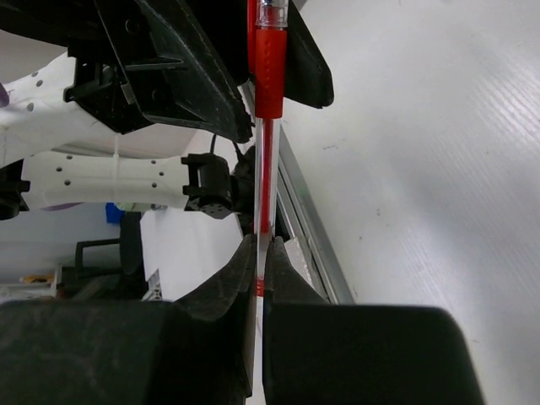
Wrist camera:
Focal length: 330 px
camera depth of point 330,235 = 456 mm
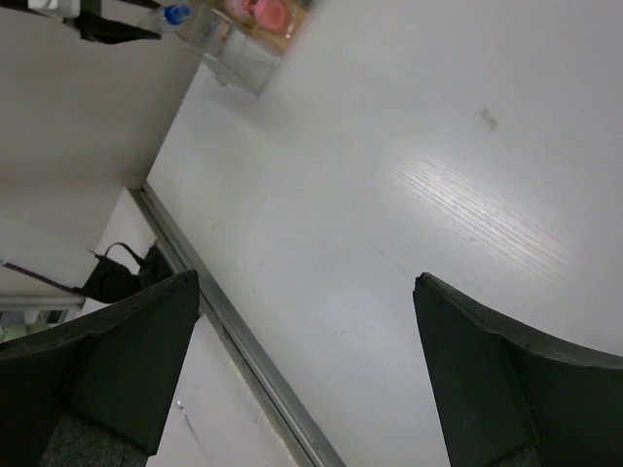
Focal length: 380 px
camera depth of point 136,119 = 753 mm
